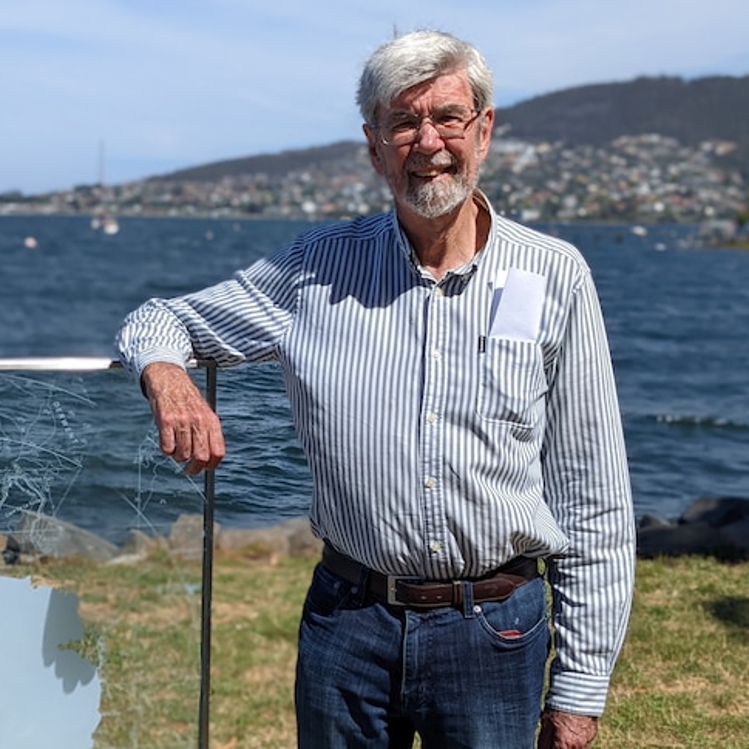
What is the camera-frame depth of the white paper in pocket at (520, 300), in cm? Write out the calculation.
Edge pixels: (522, 269), (513, 341)
True size parallel to the image plane: about 13.6 cm
Apparent size = sqrt((522 - 513)^2 + (341 - 269)^2) = 73 px
Focal length: about 1200 px
Distance from the camera = focal length * true size / apparent size = 1200 * 13.6 / 73 = 223.6 cm
